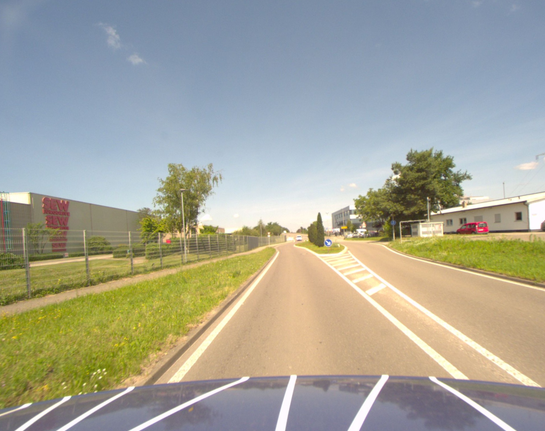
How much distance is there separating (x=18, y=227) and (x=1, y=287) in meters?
52.9

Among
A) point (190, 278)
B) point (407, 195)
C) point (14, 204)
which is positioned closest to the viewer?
point (190, 278)

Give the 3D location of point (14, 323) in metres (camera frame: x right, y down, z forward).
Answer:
(-4.99, 2.12, 5.52)

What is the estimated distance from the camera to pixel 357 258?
1704 centimetres

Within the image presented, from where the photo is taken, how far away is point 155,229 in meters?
38.0

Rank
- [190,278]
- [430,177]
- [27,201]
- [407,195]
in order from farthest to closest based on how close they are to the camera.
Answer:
[27,201] > [430,177] > [407,195] > [190,278]

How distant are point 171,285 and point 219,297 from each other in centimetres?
323

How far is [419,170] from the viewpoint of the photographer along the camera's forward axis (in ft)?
106

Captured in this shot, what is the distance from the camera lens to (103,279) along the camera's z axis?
1133cm

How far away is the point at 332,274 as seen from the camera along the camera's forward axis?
1080 centimetres

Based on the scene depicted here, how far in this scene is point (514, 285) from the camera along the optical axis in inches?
270

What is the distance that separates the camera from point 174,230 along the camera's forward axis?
25.4 m

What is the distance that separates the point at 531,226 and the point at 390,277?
37.4 meters

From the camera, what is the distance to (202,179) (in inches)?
946

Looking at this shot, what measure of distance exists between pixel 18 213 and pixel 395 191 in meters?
60.7

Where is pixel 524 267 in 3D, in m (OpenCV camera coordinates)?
(7.73, 1.58, 7.55)

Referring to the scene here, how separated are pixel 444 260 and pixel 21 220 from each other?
63577 millimetres

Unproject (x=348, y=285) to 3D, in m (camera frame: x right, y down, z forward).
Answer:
(2.60, 2.36, 8.83)

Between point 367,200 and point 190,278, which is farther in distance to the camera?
point 367,200

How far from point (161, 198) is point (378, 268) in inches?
772

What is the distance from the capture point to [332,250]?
80.9 ft

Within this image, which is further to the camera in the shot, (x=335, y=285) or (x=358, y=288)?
(x=335, y=285)

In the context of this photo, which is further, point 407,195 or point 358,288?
point 407,195
